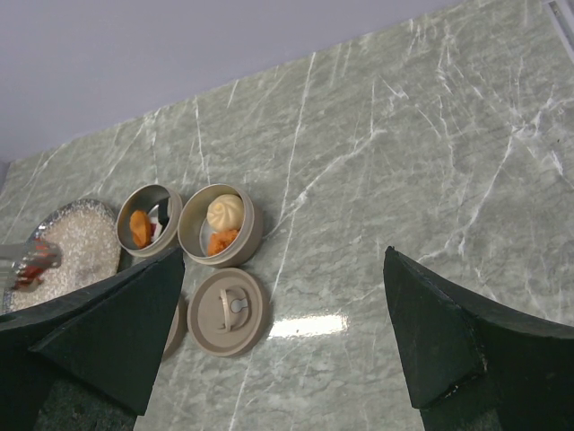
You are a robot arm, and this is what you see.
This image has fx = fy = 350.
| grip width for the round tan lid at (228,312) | 12 cm. |
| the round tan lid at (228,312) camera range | 44 cm. |
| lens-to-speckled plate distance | 64 cm. |
